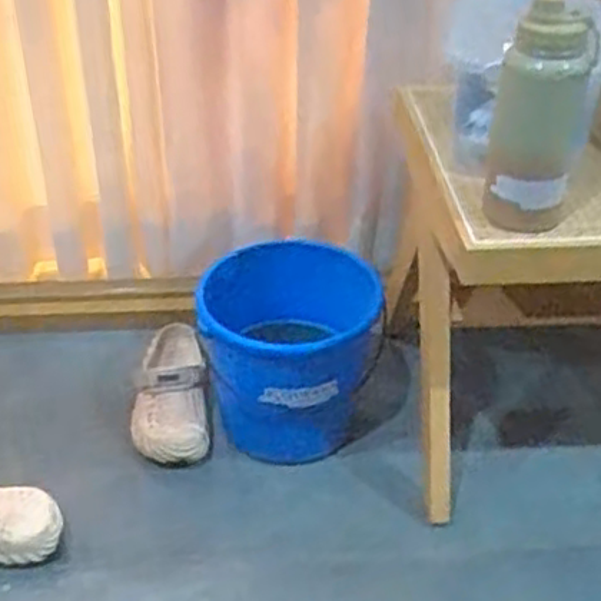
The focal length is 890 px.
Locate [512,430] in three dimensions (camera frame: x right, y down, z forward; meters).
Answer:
(0.331, 0.201, 1.422)

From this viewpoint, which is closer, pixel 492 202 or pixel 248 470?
pixel 492 202

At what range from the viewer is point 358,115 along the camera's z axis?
164.5 centimetres

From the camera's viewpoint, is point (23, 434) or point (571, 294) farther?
point (23, 434)

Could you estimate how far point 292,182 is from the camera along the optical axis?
1731 mm

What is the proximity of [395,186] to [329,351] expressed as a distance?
0.44 meters

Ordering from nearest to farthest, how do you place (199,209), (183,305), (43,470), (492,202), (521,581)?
(492,202) → (521,581) → (43,470) → (183,305) → (199,209)

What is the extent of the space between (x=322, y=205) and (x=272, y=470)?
601mm

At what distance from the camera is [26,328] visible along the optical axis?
62.40 inches

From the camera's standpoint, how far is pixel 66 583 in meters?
1.16

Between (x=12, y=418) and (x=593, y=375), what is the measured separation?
0.91 meters

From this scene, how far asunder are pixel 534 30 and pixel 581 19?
48 mm

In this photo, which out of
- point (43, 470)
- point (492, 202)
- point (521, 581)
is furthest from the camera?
point (43, 470)

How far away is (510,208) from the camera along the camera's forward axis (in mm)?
1004

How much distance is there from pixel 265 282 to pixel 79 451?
376mm

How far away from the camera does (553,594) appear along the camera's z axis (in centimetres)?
115.6

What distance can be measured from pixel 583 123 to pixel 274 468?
0.66 metres

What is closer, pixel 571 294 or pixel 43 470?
pixel 571 294

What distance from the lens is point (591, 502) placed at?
1.27 m

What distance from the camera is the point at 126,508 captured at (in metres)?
1.26

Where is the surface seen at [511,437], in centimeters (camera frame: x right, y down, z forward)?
(32.8, 21.2, 142.0)

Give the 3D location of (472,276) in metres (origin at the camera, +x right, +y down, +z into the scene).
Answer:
(0.198, -0.028, 1.033)

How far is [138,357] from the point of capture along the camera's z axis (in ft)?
4.83
